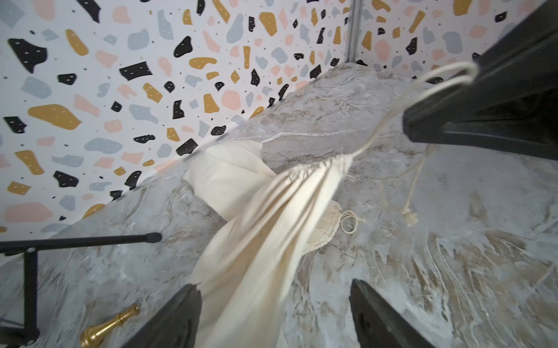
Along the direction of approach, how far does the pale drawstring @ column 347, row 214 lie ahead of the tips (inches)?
approx. 8.8 inches
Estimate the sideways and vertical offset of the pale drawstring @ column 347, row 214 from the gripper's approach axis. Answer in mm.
128 millimetres to the right, 119 millimetres down
